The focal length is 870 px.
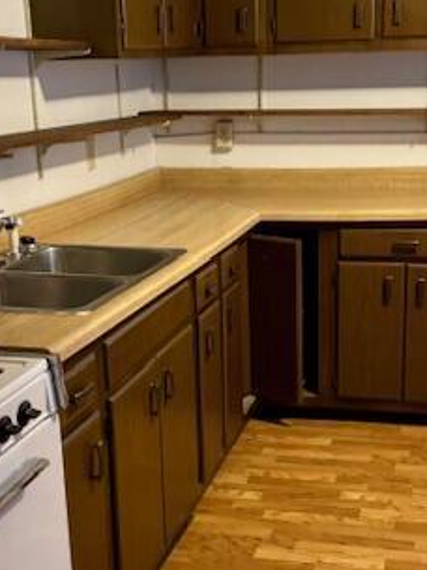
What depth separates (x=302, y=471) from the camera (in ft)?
10.6

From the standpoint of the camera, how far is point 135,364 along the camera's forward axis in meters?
2.26

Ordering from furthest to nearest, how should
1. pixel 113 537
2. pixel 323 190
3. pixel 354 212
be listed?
pixel 323 190
pixel 354 212
pixel 113 537

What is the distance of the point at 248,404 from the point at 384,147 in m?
1.35

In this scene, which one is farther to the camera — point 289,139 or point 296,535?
point 289,139

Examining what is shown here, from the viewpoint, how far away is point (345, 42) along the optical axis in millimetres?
3620

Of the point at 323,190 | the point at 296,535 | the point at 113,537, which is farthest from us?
the point at 323,190

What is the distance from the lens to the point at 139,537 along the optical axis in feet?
7.66

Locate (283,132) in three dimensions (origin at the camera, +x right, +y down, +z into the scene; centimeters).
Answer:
(33, -71, 409)

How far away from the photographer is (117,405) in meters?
2.15

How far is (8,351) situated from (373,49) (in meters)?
2.36

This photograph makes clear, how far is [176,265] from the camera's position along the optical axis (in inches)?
101

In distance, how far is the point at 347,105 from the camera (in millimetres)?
3988

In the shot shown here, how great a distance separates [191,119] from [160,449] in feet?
6.89

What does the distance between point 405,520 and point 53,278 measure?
1.39m

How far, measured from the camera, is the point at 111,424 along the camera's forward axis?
2.13 meters

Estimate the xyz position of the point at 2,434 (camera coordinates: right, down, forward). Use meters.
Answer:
(-0.38, 0.27, 1.56)

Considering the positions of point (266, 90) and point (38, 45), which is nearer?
point (38, 45)

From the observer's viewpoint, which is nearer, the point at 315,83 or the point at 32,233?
the point at 32,233

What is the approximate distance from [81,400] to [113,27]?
1.43 m

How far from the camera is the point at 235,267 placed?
3.25 metres

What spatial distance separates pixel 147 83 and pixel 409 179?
49.7 inches

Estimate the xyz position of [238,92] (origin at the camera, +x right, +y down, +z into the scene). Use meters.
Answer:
(0.12, -0.89, 4.09)
